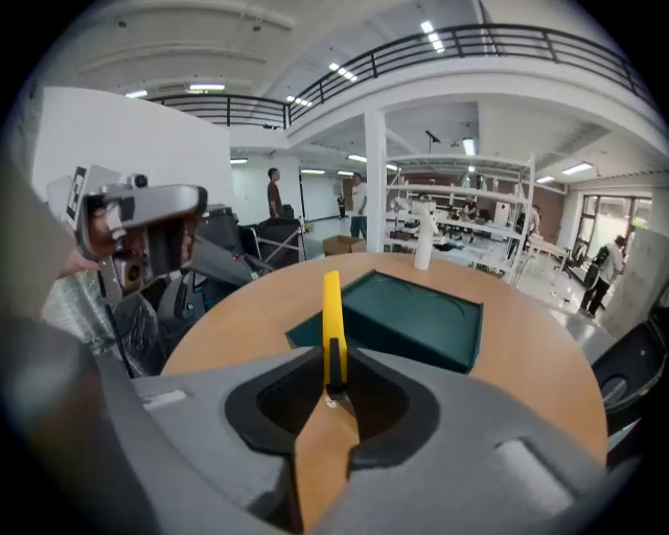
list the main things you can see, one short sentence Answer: A round table with a shallow tray and a white cylindrical object on it, a gripper in front, and shelving, chairs and people behind.
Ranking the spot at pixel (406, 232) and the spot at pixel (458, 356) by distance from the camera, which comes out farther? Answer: the spot at pixel (406, 232)
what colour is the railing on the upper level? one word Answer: Black
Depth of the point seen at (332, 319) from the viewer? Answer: 0.12 m
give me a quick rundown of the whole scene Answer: The gripper is facing a round wooden table with a shallow tray on it, in a large open indoor workspace. Behind the table there are metal shelves, chairs and a few people standing around. An upper level with a railing runs above the room.
